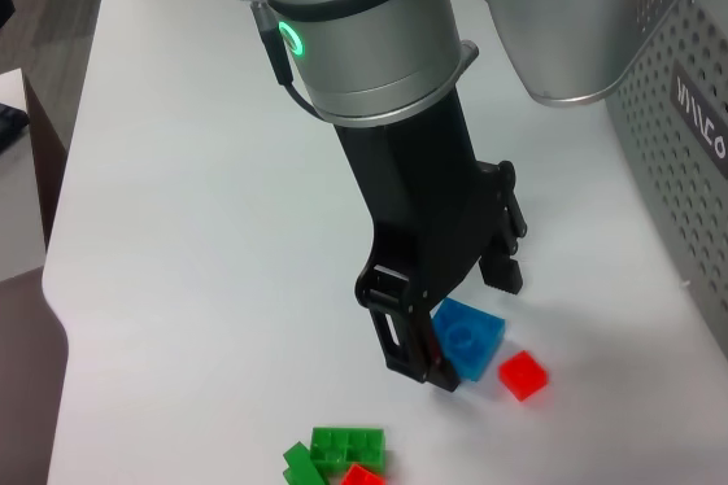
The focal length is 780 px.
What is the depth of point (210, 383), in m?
0.385
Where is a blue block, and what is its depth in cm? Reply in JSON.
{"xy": [466, 339], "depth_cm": 36.8}
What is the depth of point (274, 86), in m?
0.549
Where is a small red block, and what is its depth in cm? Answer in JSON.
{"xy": [524, 375], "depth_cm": 35.2}
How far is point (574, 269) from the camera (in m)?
0.396
